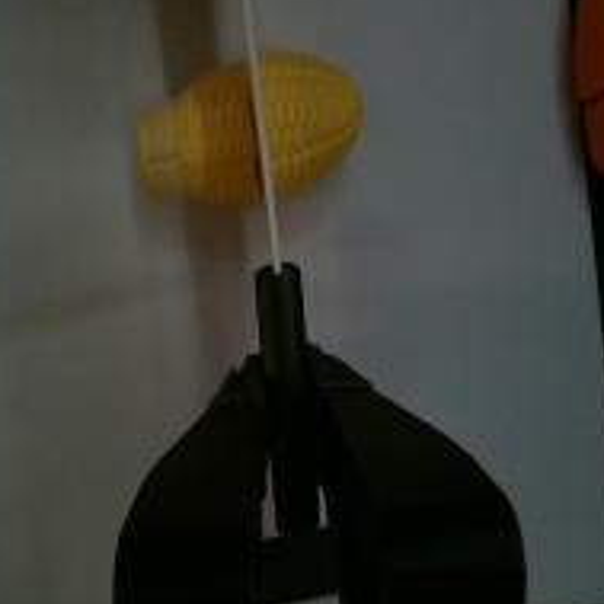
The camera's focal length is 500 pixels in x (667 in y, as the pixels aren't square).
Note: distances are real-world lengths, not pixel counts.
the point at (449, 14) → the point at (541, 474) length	0.145 m.
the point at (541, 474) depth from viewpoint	0.210 m.
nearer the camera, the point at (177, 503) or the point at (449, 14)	The point at (177, 503).
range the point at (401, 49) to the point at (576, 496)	0.154 m.
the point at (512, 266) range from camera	0.210 m.
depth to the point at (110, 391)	0.200 m.
